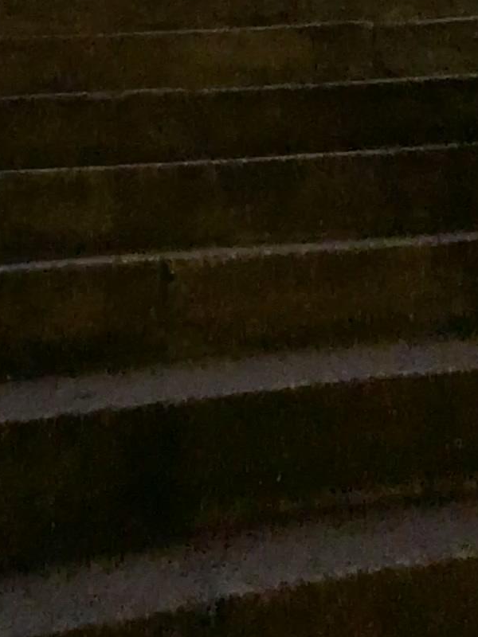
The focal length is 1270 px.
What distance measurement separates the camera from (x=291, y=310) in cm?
213

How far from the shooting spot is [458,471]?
1853 millimetres

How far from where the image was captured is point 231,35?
317 centimetres

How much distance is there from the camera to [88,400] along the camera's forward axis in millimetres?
1727

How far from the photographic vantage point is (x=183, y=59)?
9.86 ft

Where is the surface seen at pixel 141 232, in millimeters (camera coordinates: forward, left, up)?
(2315, 178, 157)

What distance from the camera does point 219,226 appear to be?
7.71ft

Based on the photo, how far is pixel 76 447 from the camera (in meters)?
1.68

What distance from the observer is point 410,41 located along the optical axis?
3.20m

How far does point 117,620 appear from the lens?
1.39 meters

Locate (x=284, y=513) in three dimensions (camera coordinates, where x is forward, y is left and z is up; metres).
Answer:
(1.76, -0.06, -0.26)
